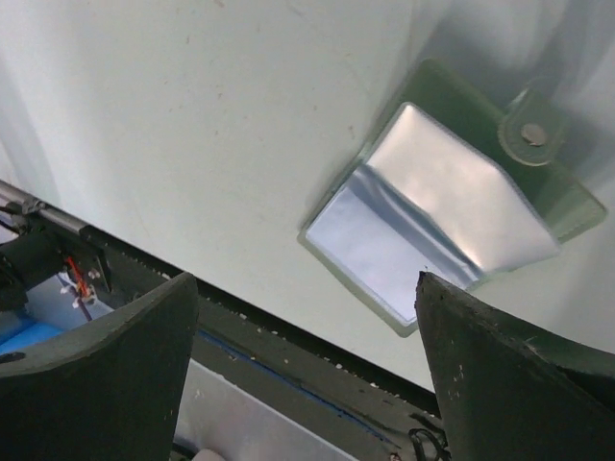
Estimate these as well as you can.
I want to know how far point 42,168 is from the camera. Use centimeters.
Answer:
47.1 cm.
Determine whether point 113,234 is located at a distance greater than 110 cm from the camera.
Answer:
Nope.
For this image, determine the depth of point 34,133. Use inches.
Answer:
17.4 in.
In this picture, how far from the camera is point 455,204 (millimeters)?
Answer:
212 mm.
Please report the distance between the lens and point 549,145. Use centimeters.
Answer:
14.8 cm.
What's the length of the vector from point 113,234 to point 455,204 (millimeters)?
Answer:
380 mm.
